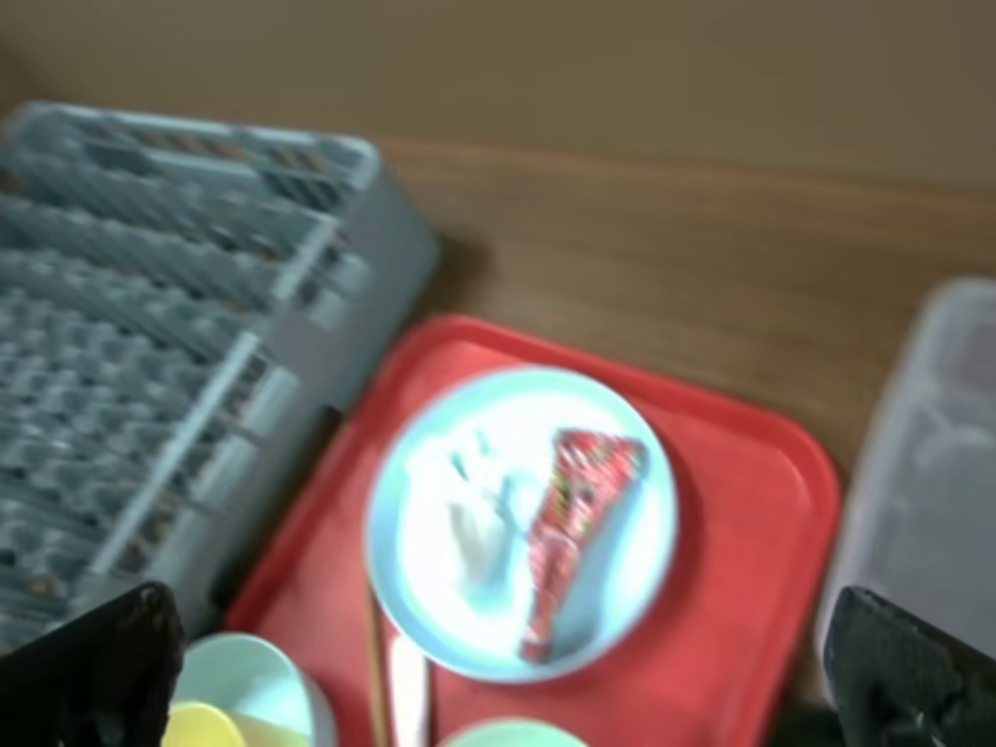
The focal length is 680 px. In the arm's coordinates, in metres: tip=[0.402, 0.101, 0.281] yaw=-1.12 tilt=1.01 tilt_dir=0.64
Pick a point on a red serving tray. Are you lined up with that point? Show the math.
Red serving tray: pixel (683, 685)
Spot straight below the gripper: (669, 736)
Offset right in the image: about 0.009 m
Offset up in the image: about 0.023 m
Image right, in the arm's axes = (cos(yaw), sin(yaw)) = (cos(-1.12), sin(-1.12)) = (0.436, -0.900)
Image up, in the arm's axes = (-sin(yaw), cos(yaw)) = (0.900, 0.436)
Move = offset right * image right + offset up * image up = 0.009 * (0.436, -0.900) + 0.023 * (0.900, 0.436) = (0.025, 0.002) m
Target = tip + move = (0.402, 0.101) + (0.025, 0.002) = (0.427, 0.103) m
Length of the move = sqrt(0.025^2 + 0.002^2) = 0.025 m
Lined up (within 0.02 m)? 0.025 >= 0.02, so no
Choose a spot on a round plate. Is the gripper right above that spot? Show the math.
Round plate: pixel (517, 403)
Spot straight below the gripper: (669, 736)
Offset right in the image: about -0.073 m
Offset up in the image: about 0.190 m
Image right, in the arm's axes = (cos(yaw), sin(yaw)) = (cos(-1.12), sin(-1.12)) = (0.436, -0.900)
Image up, in the arm's axes = (-sin(yaw), cos(yaw)) = (0.900, 0.436)
Move = offset right * image right + offset up * image up = -0.073 * (0.436, -0.900) + 0.190 * (0.900, 0.436) = (0.139, 0.149) m
Target = tip + move = (0.402, 0.101) + (0.139, 0.149) = (0.541, 0.250) m
Length of the move = sqrt(0.139^2 + 0.149^2) = 0.204 m
Lined up (within 0.02 m)? 0.204 >= 0.02, so no
